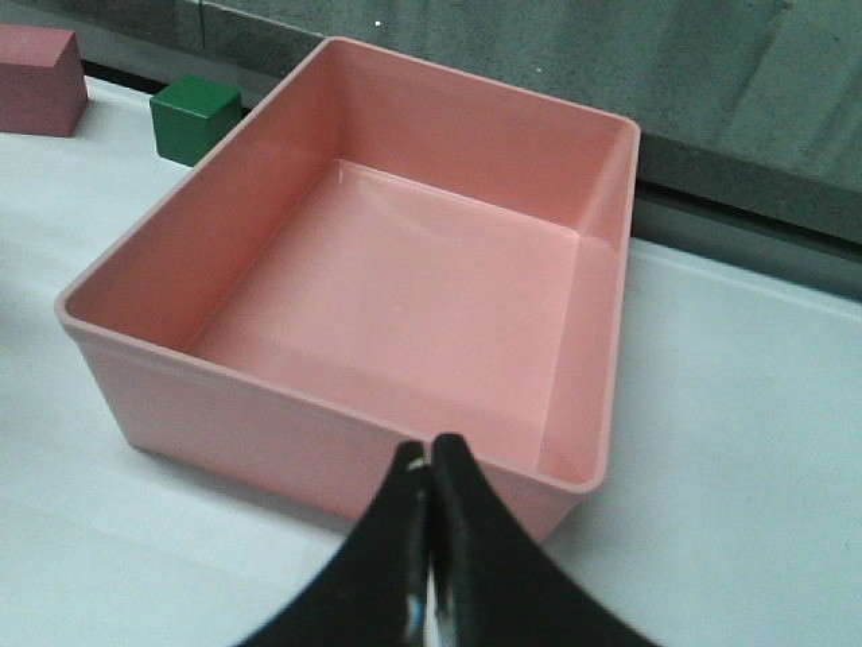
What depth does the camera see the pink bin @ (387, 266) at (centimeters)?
48cm.

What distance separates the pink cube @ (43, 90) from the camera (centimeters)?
Depth: 49cm.

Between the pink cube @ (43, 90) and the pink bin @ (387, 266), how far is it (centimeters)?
About 29cm.

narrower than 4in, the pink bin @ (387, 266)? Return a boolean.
false

